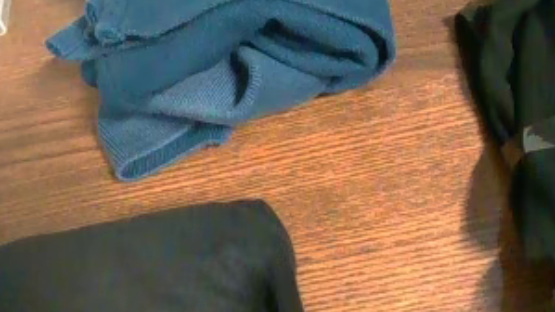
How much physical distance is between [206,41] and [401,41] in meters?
0.101

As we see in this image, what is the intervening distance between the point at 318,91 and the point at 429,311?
9.4cm

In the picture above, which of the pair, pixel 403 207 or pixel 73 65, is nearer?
pixel 403 207

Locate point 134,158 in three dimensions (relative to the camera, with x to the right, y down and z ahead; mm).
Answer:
(-60, 1, 246)

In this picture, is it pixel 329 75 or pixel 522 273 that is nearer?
pixel 522 273

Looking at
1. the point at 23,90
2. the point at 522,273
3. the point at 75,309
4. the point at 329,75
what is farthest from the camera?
the point at 23,90

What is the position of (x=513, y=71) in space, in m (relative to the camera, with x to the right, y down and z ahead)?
(0.094, -0.034, 0.251)

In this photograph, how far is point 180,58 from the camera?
8.78 inches

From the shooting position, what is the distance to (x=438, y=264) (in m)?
0.219

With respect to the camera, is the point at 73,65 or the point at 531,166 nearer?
the point at 531,166

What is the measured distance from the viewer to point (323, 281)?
0.716ft

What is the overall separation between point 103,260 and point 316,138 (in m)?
0.104

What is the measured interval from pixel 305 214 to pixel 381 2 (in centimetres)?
8.8

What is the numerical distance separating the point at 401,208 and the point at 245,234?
0.213ft

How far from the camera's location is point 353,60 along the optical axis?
24.1cm

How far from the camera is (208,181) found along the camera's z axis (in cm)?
24.6

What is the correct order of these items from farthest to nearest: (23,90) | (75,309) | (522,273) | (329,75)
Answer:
(23,90)
(329,75)
(522,273)
(75,309)

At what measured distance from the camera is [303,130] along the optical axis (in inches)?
10.08

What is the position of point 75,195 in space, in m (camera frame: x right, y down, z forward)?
(-0.086, 0.017, 0.248)

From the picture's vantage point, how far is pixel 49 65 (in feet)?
0.963

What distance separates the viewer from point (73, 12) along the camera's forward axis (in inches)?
12.41

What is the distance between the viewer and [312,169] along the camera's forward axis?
0.804ft

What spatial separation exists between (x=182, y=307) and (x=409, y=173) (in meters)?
0.105
